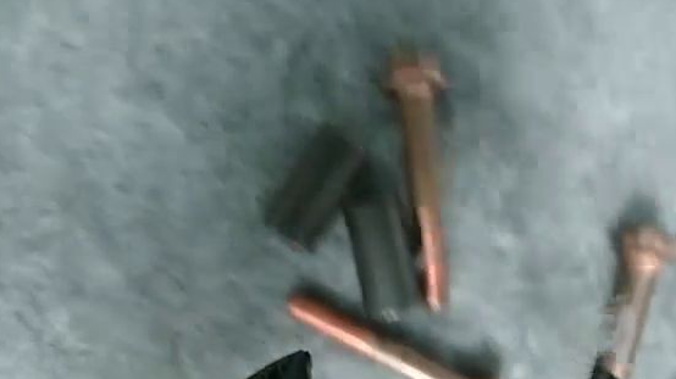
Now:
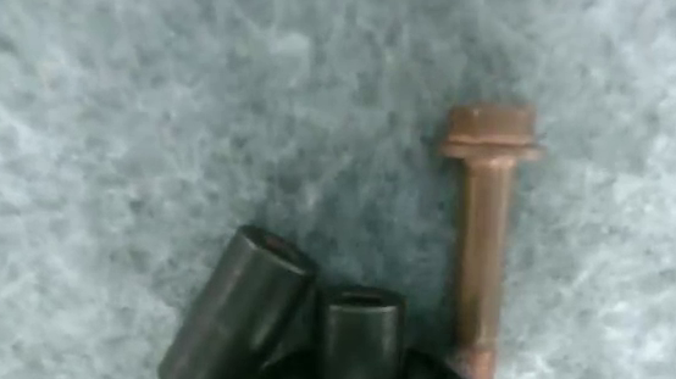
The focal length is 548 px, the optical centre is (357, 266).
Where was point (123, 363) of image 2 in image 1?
[152, 173]
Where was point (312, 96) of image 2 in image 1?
[295, 3]
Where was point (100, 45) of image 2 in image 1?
out of view
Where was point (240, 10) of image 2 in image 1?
out of view
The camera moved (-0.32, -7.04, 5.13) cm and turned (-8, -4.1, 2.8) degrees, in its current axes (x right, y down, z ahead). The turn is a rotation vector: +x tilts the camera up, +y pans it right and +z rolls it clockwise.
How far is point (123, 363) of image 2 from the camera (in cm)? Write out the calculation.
Match in image 1: (152, 173)
Lens distortion: small
Without the rotation = (152, 173) rotated by (8, 4.1, -2.8) degrees = (184, 105)
Disparity in y = 105 - 363 = -258 px
Pixels from centre = 105 - 266 = -161 px
Depth = (focal length * move down - pixels from centre * move ahead) / disparity = (548 * (-7.04) - (-161) * 5.13) / (-258) = (-3857.92 - (-825.93)) / (-258) = -3031.99 / (-258) = 11.8 cm
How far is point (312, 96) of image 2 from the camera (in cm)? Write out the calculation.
Match in image 1: (295, 3)
Lens distortion: small
Without the rotation = (295, 3) rotated by (8, 4.1, -2.8) degrees = (315, -94)
Disparity in y = -94 - 96 = -190 px
Pixels from centre = -94 - 266 = -360 px
Depth = (focal length * move down - pixels from centre * move ahead) / disparity = (548 * (-7.04) - (-360) * 5.13) / (-190) = (-3857.92 - (-1846.8)) / (-190) = -2011.12 / (-190) = 10.6 cm
